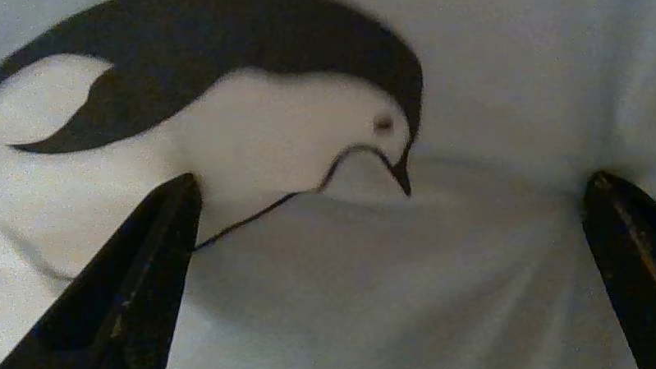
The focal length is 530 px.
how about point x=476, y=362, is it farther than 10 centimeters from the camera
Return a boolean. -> True
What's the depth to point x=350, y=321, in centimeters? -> 22.2 centimeters
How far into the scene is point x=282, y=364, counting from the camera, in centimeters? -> 22.9 centimeters
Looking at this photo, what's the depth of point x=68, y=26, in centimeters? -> 25.0 centimeters
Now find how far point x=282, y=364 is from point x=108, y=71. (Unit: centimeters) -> 15.3 centimeters
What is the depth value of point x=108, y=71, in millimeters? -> 248 millimeters
